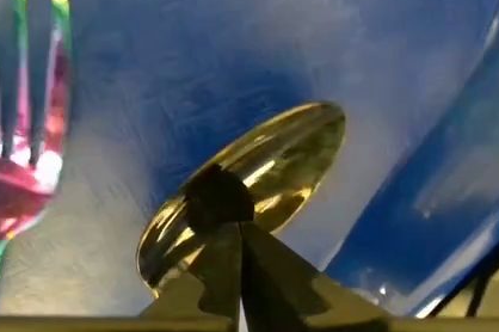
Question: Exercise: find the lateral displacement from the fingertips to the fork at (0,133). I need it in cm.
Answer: 5.5 centimeters left

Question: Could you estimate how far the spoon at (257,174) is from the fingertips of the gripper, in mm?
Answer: 20 millimeters

